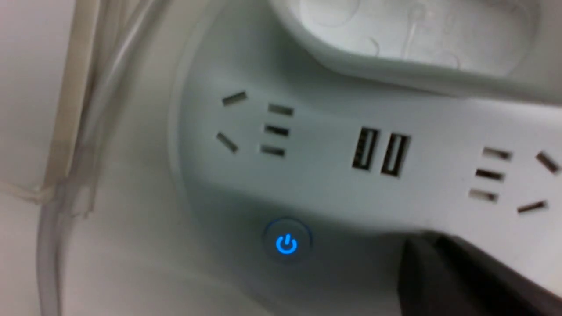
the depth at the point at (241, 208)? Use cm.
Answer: 14
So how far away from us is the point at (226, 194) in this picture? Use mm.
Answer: 140
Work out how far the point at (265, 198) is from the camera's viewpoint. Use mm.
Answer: 137
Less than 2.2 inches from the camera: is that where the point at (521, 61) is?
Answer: no
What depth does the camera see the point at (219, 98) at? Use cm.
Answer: 13
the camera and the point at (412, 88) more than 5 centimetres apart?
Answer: yes
